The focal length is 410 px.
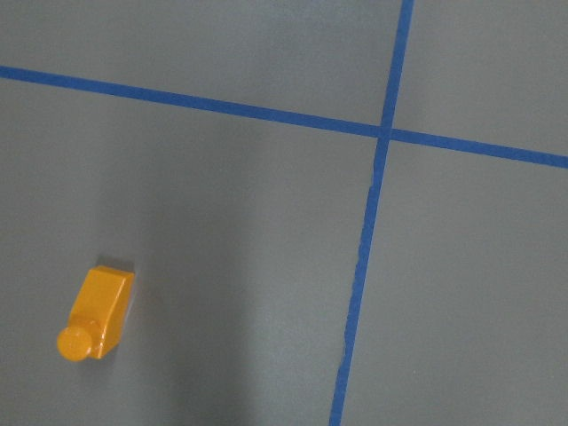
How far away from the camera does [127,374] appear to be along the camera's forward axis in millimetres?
358

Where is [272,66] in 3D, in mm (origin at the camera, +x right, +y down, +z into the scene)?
(-10, -123, 346)

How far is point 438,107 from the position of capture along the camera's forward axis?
0.348m

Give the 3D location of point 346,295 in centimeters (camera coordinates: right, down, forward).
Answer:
(5.3, 7.2, 35.5)

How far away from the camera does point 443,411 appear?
1.181 ft

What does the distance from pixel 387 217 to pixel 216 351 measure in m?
0.188

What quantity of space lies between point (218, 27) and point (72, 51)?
0.125 metres

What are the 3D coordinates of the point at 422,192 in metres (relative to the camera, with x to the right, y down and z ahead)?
(0.117, -0.017, 0.351)

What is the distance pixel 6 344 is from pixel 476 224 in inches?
16.55

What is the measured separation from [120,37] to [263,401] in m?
0.335

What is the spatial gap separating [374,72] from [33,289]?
346mm

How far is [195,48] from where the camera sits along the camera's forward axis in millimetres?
345

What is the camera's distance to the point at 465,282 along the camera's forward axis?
0.355 m

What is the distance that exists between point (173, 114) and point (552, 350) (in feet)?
1.268

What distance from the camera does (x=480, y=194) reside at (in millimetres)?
351

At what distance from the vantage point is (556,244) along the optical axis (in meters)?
0.353

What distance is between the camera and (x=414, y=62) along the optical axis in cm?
34.6

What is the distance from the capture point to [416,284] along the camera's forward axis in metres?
0.355
